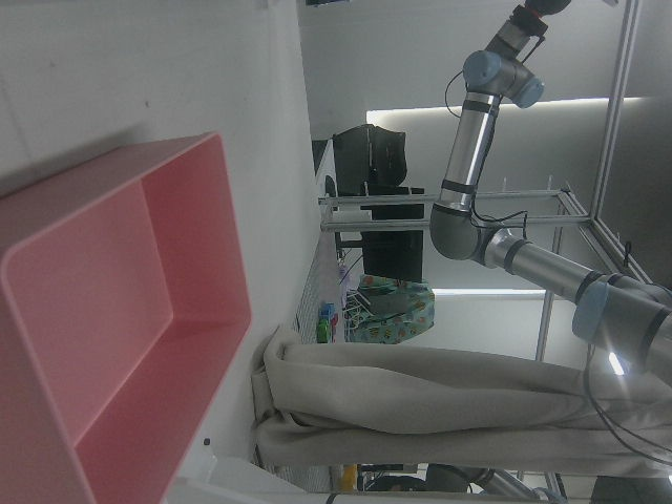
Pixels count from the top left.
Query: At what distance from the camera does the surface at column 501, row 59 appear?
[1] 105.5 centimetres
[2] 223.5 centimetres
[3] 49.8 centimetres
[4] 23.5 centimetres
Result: 1
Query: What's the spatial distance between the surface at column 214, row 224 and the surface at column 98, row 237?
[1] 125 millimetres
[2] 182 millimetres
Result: 1
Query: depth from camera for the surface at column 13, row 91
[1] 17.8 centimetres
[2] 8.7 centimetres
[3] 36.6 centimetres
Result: 3
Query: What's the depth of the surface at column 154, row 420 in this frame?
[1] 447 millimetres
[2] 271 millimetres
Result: 1
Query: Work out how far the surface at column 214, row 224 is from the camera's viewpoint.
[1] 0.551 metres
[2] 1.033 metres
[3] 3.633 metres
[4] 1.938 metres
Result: 1
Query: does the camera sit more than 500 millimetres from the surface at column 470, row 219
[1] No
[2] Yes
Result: 2
